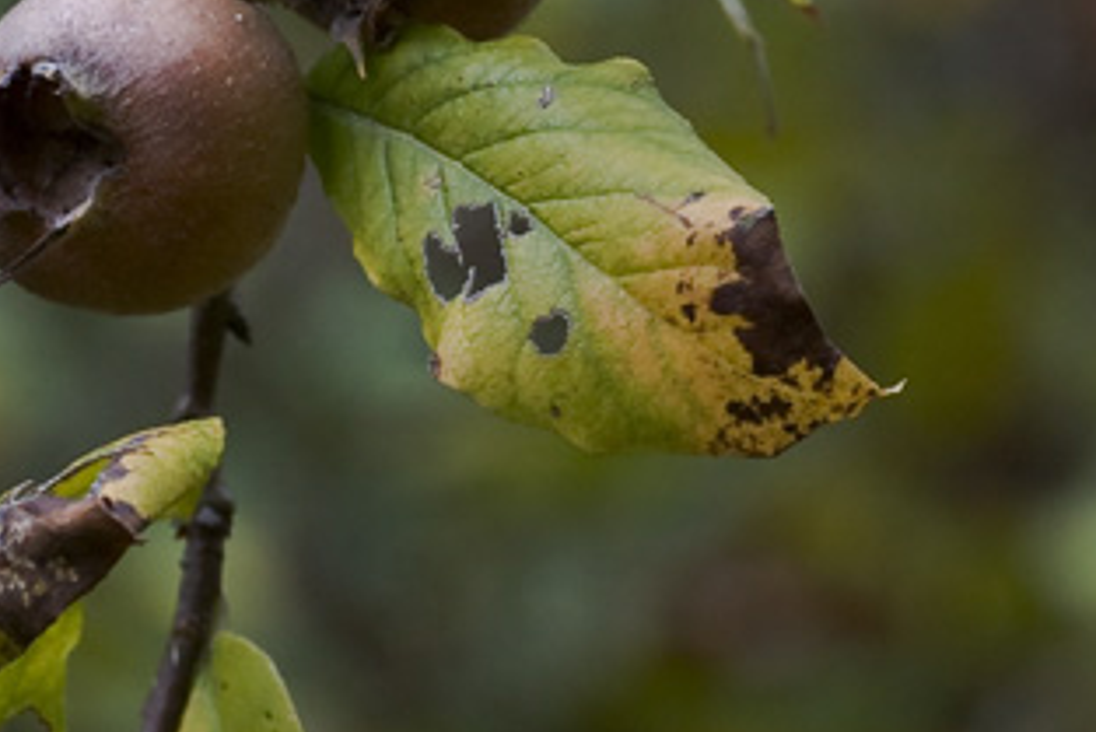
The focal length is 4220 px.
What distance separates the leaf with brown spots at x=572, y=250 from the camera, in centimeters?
Approx. 35.1 centimeters.
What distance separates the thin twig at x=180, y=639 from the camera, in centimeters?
Approx. 37.5 centimeters.
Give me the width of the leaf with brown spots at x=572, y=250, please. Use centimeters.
Approx. 2.9 centimeters.
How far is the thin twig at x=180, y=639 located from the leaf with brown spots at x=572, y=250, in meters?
Approx. 0.055 meters.
